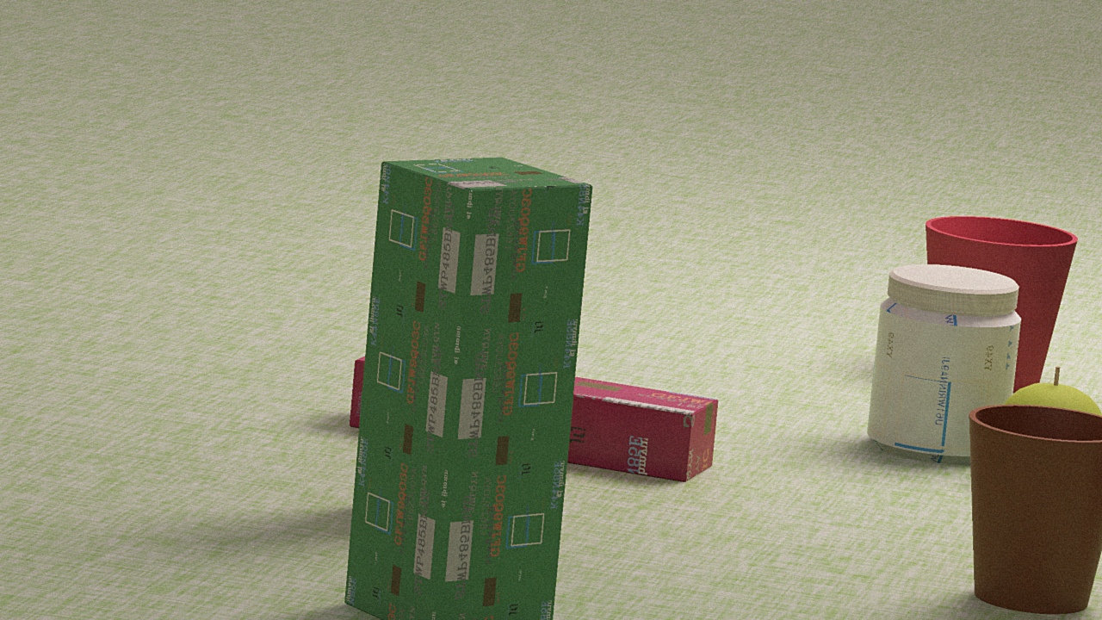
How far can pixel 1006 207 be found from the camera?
362.7cm

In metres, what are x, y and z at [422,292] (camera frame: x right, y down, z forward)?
(-0.059, -0.008, 2.286)

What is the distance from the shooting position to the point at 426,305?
7.493 feet

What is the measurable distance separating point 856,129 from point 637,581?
60.00 inches

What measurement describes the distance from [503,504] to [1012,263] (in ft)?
2.33

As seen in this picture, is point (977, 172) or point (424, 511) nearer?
point (424, 511)

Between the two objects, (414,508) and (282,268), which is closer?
(414,508)

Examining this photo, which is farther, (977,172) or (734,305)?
(977,172)

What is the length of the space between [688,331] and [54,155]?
1.999ft

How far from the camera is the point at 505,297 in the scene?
2.28 meters

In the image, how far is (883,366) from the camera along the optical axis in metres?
2.77

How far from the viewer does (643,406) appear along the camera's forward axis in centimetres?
266.1

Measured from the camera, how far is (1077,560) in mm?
2444

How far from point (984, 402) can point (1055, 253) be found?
21.6 cm

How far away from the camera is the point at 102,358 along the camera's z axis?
111.66 inches

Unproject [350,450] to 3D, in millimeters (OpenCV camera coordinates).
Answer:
(-107, 75, 2663)

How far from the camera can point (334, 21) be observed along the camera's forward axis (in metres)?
4.26
